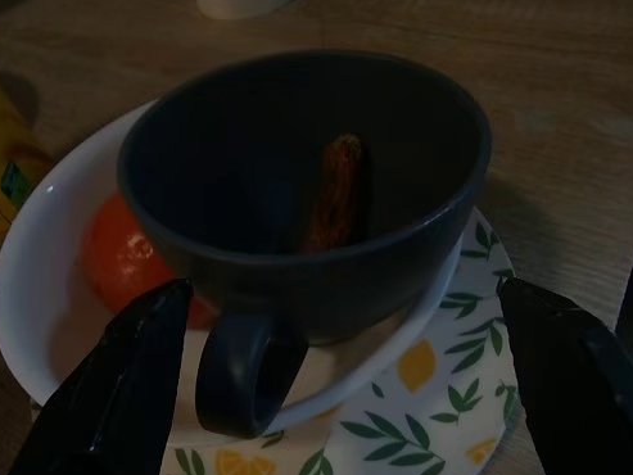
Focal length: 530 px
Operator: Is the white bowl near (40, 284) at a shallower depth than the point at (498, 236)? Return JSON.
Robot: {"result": true}
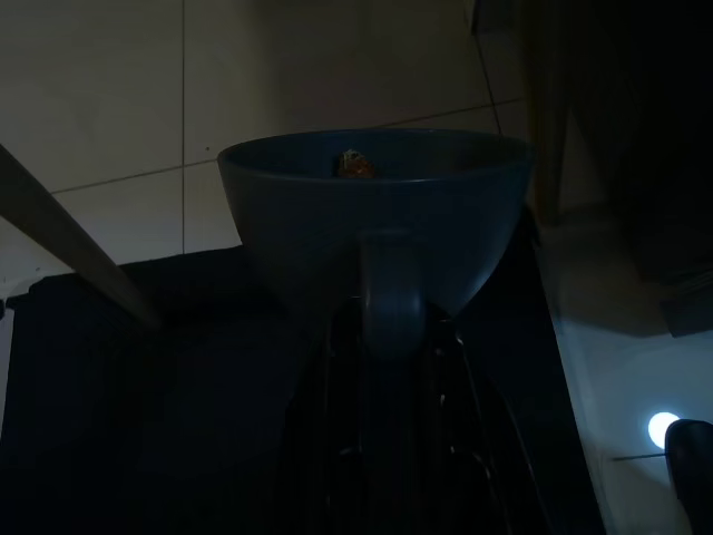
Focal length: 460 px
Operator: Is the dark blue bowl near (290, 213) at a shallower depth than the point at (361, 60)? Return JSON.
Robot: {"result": true}
